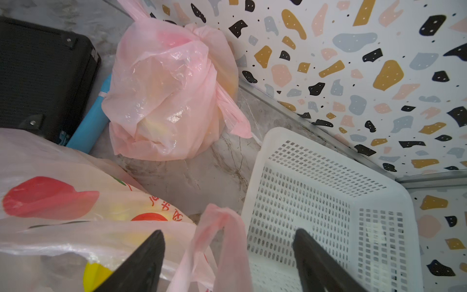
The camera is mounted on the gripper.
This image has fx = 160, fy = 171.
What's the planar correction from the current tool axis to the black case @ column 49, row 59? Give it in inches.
To center the black case @ column 49, row 59 on the tool axis, the gripper moves 12.4 inches to the left and 3.4 inches up.

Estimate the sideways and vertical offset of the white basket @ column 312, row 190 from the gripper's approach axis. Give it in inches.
Move the gripper 7.8 inches to the right and 7.2 inches down.

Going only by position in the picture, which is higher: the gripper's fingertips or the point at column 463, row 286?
The gripper's fingertips are higher in the picture.

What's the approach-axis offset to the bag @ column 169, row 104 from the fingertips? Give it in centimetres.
Close to 17.1 centimetres.

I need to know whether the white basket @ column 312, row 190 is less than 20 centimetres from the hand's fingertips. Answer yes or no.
no

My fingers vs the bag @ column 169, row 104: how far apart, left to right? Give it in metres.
0.089 metres to the left, approximately.

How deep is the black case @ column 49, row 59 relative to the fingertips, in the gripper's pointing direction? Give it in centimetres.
25.0 centimetres forward.

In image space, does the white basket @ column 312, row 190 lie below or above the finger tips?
In the image, the white basket @ column 312, row 190 is above the finger tips.

